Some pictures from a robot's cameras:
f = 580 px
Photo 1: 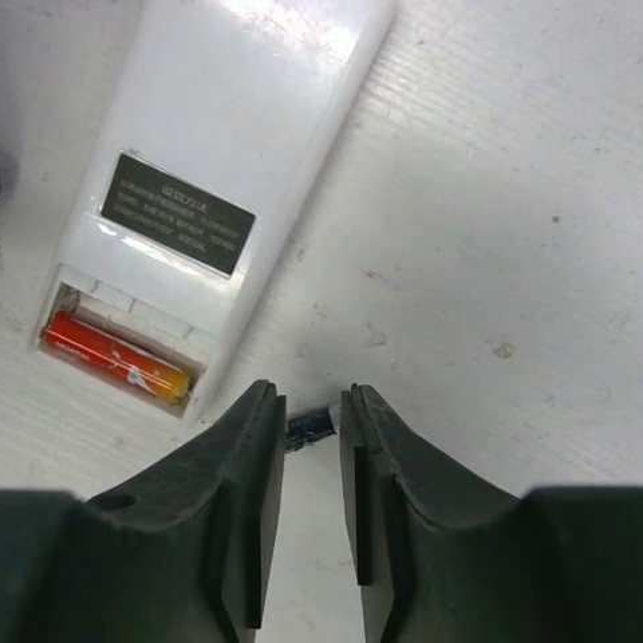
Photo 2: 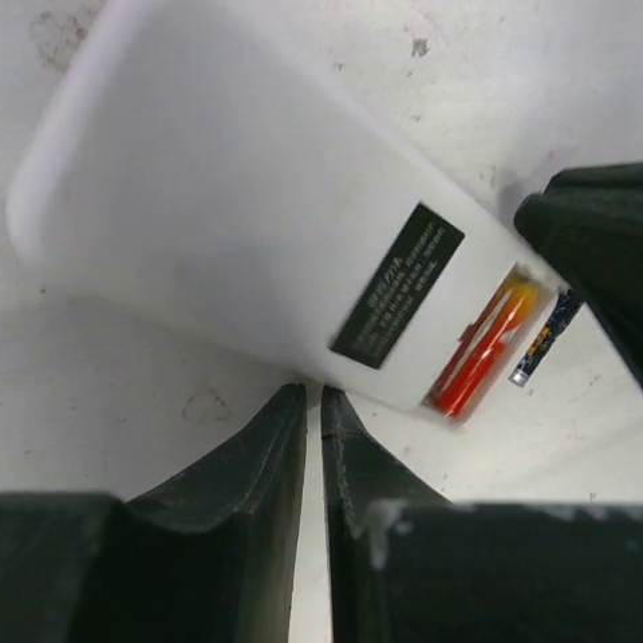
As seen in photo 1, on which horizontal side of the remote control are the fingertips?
right

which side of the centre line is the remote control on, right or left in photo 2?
left

